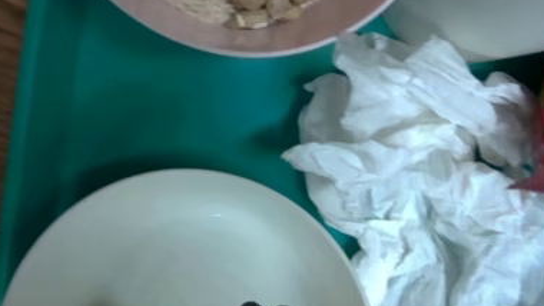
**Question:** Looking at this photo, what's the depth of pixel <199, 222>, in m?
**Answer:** 0.178 m

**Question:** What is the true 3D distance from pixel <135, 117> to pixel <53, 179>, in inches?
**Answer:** 1.6 in

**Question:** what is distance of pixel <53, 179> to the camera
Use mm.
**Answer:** 179 mm

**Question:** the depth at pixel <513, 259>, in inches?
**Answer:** 7.2 in

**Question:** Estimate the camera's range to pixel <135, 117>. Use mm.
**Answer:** 181 mm

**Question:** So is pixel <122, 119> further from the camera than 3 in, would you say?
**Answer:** yes

